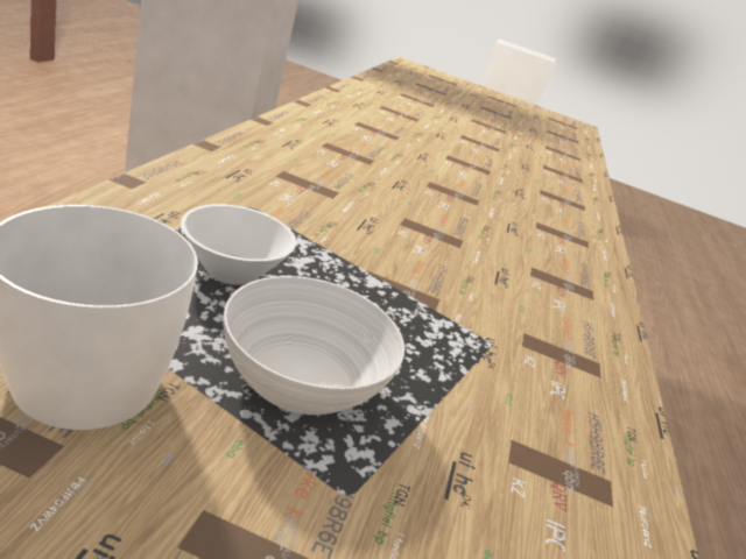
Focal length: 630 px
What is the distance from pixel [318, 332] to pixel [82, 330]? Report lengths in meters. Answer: 0.234
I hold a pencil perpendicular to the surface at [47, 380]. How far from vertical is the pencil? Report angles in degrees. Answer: 82
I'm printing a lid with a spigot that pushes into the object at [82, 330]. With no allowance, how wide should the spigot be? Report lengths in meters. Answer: 0.121
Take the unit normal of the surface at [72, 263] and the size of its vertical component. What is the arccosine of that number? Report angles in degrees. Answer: 85
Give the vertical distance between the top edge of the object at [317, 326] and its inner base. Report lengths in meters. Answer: 0.053
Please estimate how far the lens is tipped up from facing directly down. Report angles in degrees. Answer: 62
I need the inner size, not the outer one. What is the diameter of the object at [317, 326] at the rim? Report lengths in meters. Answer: 0.141
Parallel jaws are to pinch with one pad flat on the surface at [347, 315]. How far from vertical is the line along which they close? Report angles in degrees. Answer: 67
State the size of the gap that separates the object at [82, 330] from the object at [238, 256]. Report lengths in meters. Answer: 0.094
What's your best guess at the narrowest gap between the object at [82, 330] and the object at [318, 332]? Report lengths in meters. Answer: 0.031
